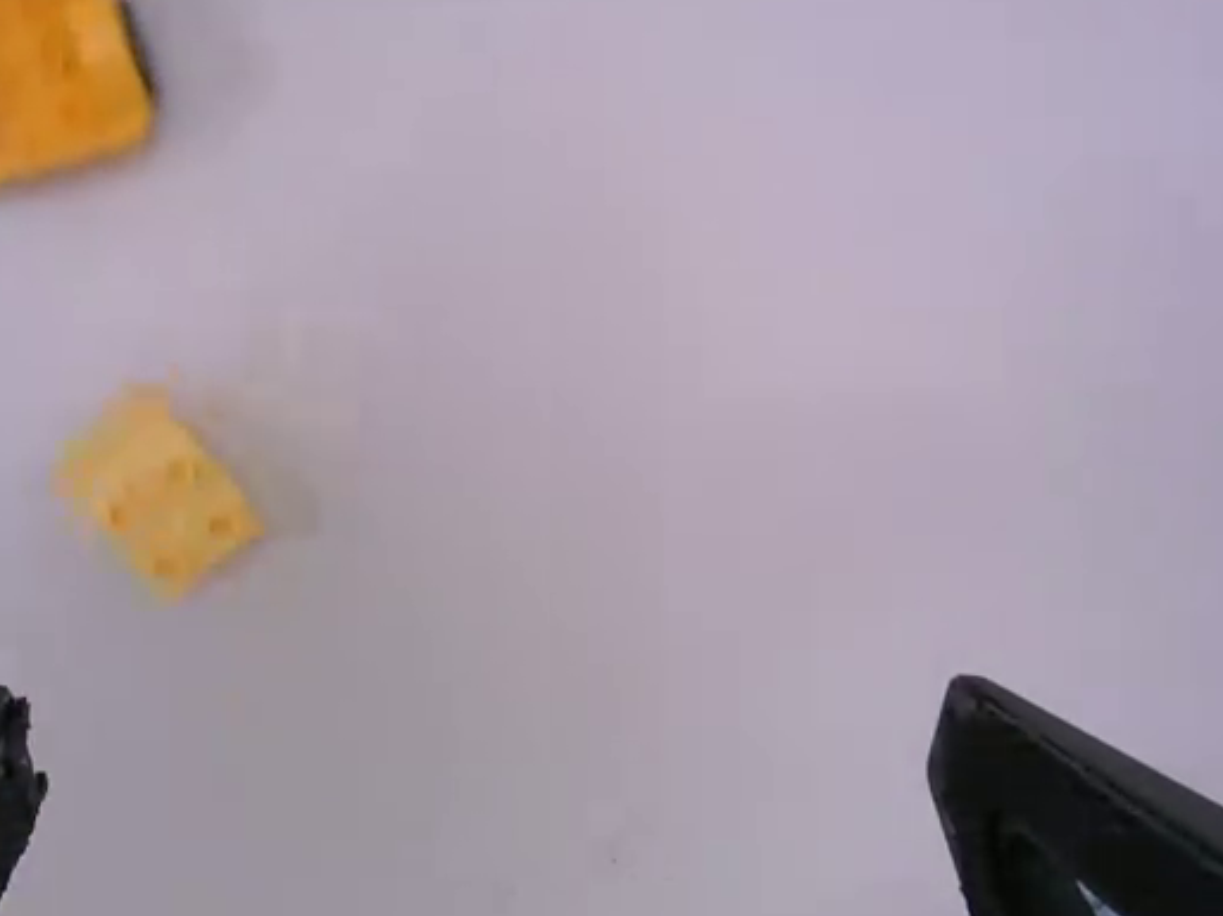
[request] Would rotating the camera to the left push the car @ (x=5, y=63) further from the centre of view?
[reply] no
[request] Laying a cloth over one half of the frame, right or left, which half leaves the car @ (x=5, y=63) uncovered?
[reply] right
